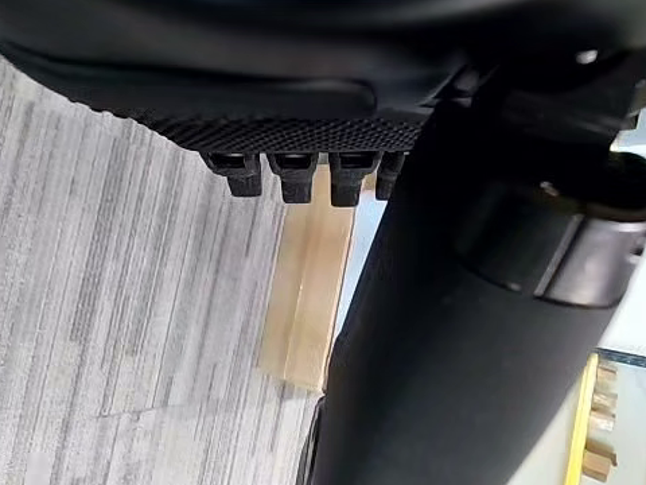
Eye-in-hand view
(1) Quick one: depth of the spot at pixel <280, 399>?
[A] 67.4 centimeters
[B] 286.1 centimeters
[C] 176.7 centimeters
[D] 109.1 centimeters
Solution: [D] 109.1 centimeters
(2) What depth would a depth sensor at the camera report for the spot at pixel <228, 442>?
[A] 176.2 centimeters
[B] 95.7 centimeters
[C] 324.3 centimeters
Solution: [B] 95.7 centimeters
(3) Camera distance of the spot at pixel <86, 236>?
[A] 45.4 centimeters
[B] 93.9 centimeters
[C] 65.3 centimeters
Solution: [C] 65.3 centimeters
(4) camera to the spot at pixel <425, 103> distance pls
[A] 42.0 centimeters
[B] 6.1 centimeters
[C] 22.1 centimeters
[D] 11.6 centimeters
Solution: [B] 6.1 centimeters
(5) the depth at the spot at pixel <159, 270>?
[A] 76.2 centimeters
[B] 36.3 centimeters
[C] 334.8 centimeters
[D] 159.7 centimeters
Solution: [A] 76.2 centimeters
